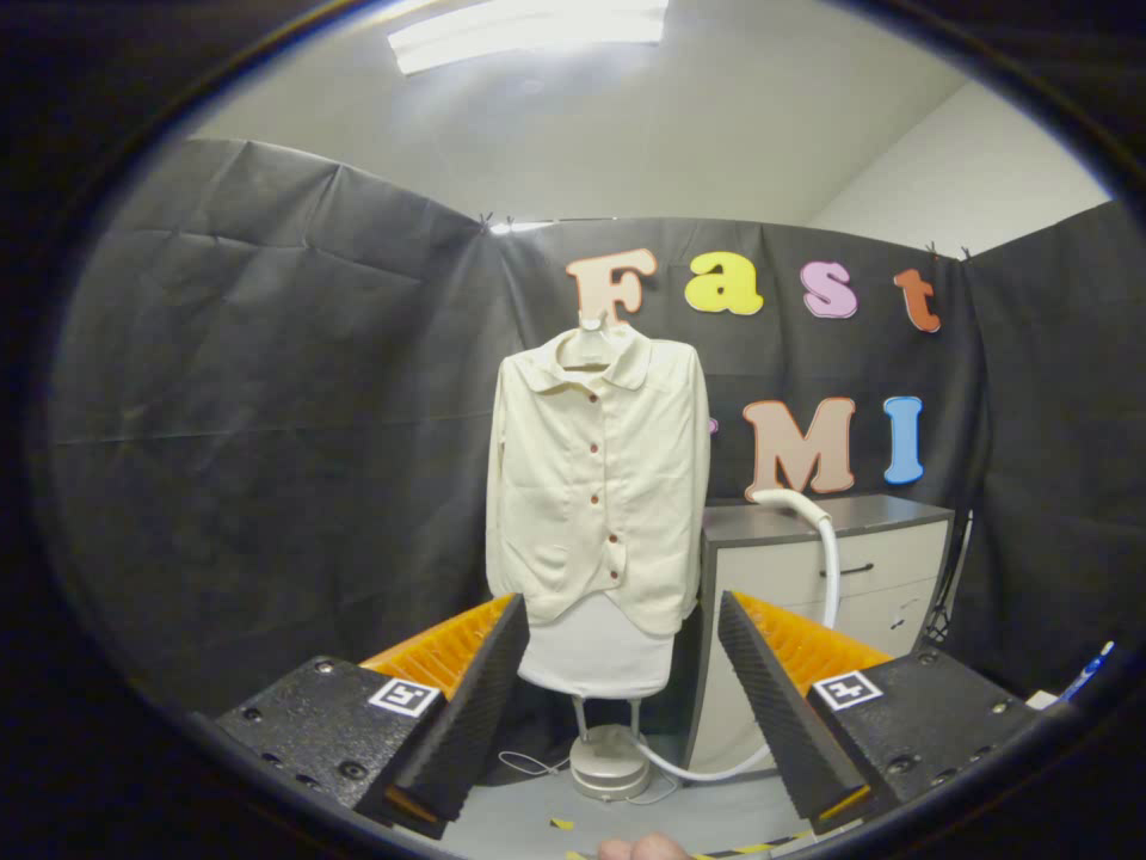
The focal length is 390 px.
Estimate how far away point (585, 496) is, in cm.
69.5
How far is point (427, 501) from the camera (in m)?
0.771
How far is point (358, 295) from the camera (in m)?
0.597
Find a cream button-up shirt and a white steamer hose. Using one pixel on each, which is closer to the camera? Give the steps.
Cream button-up shirt: pixel (602, 434), depth ≈ 71.1 cm
White steamer hose: pixel (771, 497), depth ≈ 80.1 cm
Comparison: 71.1 < 80.1
Closer to the camera: cream button-up shirt
